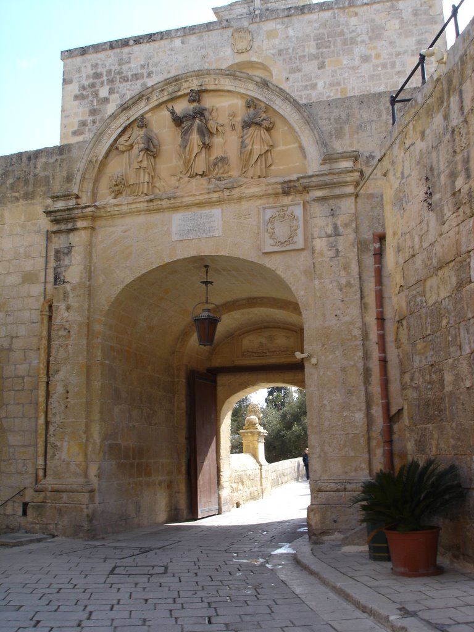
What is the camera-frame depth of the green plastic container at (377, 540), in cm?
568.4
